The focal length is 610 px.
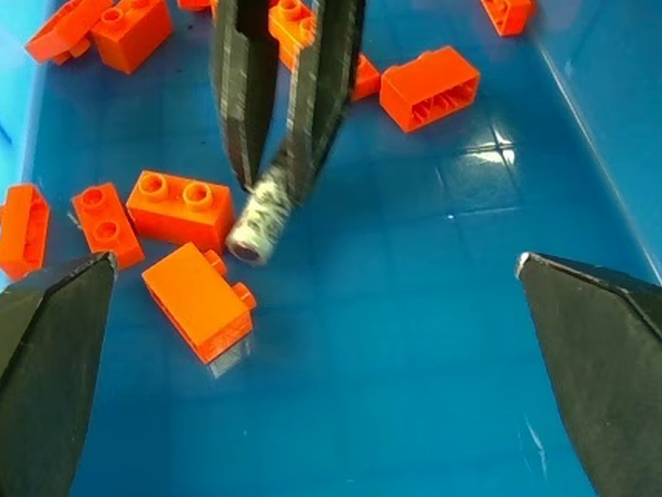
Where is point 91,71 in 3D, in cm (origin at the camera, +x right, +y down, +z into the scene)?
(-10.1, -7.5, 24.7)

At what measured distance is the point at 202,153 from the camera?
225 millimetres

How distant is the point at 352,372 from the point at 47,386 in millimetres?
122

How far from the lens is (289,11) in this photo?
0.770ft

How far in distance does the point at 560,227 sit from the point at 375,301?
0.069 m

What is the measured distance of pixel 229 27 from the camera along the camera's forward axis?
0.181 m

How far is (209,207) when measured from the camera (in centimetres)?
19.0

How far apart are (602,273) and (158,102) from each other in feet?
0.644

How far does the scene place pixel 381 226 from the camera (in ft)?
0.694

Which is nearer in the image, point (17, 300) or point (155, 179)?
point (17, 300)

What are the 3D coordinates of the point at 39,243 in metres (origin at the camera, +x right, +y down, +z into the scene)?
(-0.099, -0.002, 0.198)

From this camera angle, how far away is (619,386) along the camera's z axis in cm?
8.0

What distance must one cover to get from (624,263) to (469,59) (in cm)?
10.1

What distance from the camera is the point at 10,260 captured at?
18.3 cm

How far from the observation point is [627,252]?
8.23 inches

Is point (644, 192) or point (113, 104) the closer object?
point (644, 192)

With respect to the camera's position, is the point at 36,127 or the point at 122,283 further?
the point at 36,127

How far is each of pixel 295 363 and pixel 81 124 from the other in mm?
132

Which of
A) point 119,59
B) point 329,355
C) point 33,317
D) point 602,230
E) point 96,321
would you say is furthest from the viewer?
point 119,59

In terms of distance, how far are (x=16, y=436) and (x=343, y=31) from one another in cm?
13.8

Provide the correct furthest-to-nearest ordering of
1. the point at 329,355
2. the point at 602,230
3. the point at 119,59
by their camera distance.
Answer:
the point at 119,59 → the point at 602,230 → the point at 329,355

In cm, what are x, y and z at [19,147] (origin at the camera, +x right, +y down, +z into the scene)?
(-12.0, -3.9, 22.3)

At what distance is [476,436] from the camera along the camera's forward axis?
17.6 cm
